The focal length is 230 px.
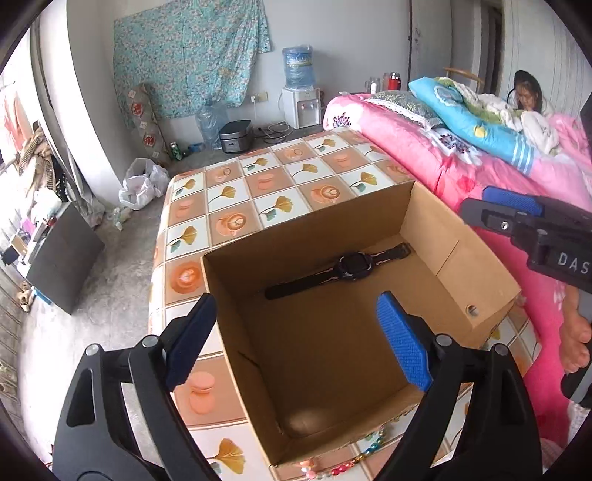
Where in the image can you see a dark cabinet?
(63, 255)

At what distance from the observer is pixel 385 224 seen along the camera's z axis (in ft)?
1.109

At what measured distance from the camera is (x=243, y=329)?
0.268 metres

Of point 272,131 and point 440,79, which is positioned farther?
point 272,131

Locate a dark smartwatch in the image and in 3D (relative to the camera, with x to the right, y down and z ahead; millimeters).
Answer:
(352,265), at (80, 44, 325)

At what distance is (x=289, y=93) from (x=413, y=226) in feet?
5.992

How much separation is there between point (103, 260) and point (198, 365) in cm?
132.3

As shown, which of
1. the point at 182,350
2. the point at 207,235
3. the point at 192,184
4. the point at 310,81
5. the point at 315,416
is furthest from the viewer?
the point at 310,81

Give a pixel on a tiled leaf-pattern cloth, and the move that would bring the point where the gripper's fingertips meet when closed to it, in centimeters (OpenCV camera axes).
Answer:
(259, 207), offset (-7.7, -9.1, 32.3)

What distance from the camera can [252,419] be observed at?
0.419 ft

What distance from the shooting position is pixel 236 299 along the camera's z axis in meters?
0.313

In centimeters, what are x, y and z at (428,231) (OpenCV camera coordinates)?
(19.6, -0.6, 30.1)

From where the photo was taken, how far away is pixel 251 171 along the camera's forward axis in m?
0.551

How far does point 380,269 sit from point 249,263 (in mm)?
197

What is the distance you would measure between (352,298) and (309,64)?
6.250 feet

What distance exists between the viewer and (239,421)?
0.659 feet

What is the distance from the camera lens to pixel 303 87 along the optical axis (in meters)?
1.629

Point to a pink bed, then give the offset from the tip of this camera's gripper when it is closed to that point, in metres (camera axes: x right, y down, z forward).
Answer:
[426,148], offset (0.339, -0.264, 0.369)

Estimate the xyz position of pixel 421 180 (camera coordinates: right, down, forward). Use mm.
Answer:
(316, -140, 508)

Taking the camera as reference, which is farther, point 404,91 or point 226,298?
point 404,91

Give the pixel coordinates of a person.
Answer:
(525, 96)

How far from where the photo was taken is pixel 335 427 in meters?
0.190

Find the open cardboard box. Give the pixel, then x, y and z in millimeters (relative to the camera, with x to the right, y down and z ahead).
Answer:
(477,274), at (234, 51, 224)
